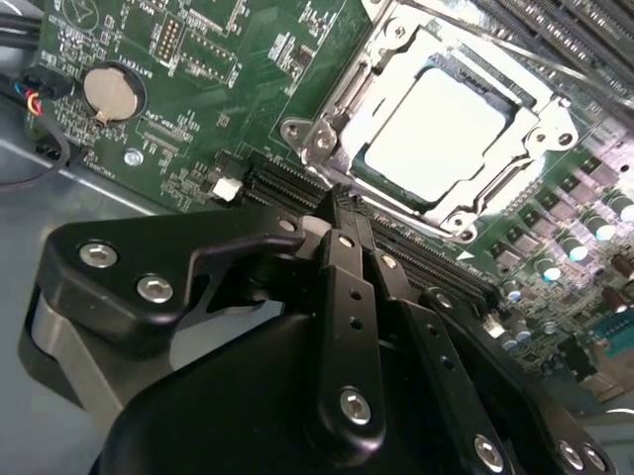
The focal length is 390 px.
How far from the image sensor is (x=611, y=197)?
0.556 feet

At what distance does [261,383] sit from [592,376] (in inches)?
8.21

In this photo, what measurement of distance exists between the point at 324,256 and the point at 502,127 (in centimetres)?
9.2

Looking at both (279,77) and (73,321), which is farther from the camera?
(279,77)

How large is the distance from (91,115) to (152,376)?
12.6 centimetres

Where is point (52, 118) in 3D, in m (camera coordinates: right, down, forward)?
(-0.107, -0.048, 0.159)

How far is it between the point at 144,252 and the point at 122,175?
0.374 ft

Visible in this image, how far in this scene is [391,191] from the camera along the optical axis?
0.552ft

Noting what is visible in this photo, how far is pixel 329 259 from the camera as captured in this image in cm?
10.6

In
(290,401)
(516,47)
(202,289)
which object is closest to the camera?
(290,401)

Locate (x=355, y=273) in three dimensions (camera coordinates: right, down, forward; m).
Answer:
(0.011, 0.010, 0.106)

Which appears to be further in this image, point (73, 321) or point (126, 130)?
point (126, 130)

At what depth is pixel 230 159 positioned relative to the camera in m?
0.151

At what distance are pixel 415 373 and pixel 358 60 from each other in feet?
0.351

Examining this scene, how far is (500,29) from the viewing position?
0.438 ft

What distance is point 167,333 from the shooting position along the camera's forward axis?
0.224ft

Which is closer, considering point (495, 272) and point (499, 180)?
point (499, 180)

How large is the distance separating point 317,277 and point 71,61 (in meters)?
0.128

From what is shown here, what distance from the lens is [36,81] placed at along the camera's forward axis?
137 mm

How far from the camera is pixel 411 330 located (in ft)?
0.299

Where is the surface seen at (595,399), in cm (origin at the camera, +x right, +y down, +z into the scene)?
(15.0, 8.8, 20.8)

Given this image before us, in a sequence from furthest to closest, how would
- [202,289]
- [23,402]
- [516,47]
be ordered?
[23,402]
[516,47]
[202,289]

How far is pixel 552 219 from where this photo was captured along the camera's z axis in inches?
6.89
